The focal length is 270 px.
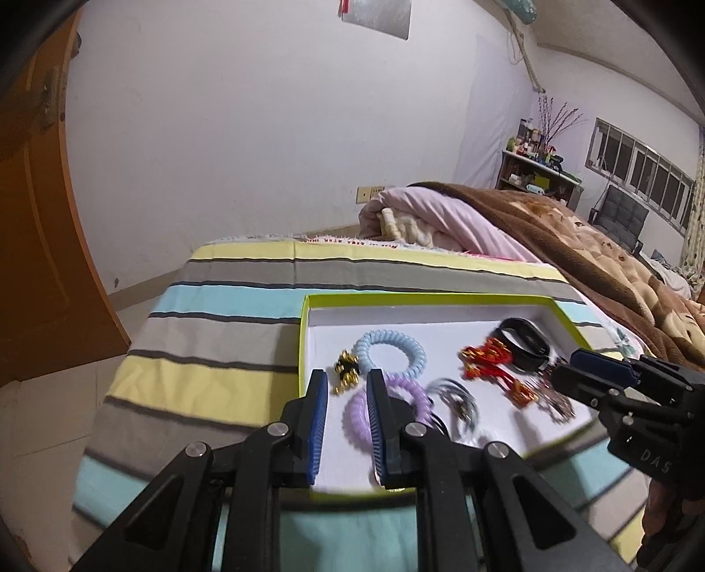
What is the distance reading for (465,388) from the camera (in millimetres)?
178

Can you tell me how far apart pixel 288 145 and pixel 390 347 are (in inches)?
42.86

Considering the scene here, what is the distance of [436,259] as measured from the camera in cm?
34.6

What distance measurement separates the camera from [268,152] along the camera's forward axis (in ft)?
3.125

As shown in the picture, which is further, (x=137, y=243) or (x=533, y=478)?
(x=137, y=243)

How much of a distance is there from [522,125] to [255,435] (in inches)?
112.88

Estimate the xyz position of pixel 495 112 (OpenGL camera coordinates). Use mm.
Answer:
(1123, 1506, -1463)

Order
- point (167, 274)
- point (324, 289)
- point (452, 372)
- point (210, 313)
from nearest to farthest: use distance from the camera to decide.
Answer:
point (452, 372)
point (210, 313)
point (324, 289)
point (167, 274)

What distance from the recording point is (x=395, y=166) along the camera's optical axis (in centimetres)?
134.7

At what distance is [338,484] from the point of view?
13.3cm

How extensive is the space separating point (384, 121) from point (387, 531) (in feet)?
4.860

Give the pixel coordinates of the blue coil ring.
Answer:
(390, 354)

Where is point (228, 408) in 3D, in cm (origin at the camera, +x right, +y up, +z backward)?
(-8.3, -7.0, -16.2)

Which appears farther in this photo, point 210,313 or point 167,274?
point 167,274

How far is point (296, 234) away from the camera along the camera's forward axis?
1.278 m

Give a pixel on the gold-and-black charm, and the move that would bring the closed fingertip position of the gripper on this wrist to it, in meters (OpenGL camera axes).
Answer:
(346, 374), offset (-0.002, -0.013, -0.056)

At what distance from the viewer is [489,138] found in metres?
1.608

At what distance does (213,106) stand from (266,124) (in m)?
0.240

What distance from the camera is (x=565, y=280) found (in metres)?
0.359
